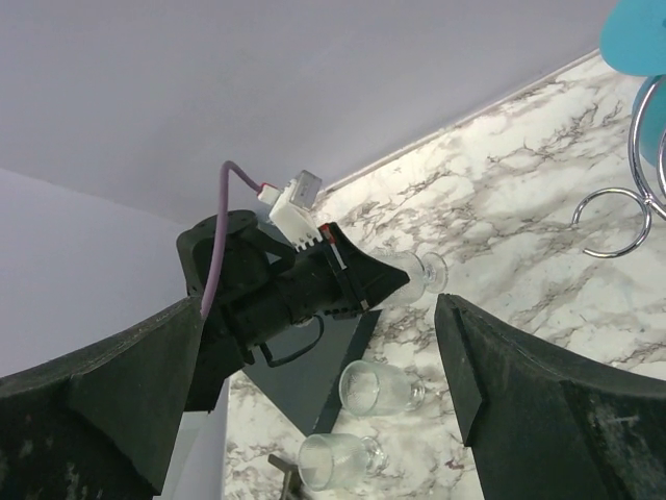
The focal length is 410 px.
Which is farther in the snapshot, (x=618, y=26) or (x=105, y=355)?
(x=618, y=26)

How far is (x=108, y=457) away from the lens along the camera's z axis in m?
0.087

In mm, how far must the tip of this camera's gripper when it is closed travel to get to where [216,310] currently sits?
214

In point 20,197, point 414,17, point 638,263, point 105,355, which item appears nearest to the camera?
point 105,355

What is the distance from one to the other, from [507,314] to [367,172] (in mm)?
383

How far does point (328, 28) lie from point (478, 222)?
33.4 cm

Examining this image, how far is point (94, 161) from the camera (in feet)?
2.485

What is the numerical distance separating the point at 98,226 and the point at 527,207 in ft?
2.665

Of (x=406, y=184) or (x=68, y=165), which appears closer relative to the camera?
(x=406, y=184)

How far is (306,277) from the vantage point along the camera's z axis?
39.6 cm

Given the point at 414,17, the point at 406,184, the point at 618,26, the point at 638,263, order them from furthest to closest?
the point at 406,184, the point at 414,17, the point at 638,263, the point at 618,26

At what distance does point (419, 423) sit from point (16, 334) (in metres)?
0.690

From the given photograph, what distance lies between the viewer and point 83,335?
0.772 metres

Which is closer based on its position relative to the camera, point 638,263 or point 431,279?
point 638,263

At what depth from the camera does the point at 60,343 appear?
2.428ft

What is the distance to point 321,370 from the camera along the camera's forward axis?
664 mm

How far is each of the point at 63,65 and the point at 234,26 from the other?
25.2 centimetres

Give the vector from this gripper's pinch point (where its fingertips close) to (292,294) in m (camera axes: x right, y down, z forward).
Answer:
(-0.035, 0.019, 0.237)

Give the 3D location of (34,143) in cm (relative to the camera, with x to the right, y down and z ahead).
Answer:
(-52.4, -19.1, 70.1)

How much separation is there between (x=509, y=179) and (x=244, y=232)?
1.342 ft

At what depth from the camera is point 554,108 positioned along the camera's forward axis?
0.560 m

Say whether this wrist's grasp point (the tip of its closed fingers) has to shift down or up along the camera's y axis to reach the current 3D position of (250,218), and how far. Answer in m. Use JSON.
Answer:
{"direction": "up", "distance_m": 0.049}

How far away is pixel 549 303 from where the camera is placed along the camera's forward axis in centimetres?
49.5

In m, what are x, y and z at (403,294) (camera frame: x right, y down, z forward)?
(0.082, 0.050, 0.498)

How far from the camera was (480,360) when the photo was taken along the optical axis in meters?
0.107

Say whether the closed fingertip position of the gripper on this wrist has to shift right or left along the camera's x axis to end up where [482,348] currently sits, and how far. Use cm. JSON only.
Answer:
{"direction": "right", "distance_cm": 4.3}

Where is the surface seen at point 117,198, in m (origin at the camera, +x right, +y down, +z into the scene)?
(-0.473, -0.118, 0.874)
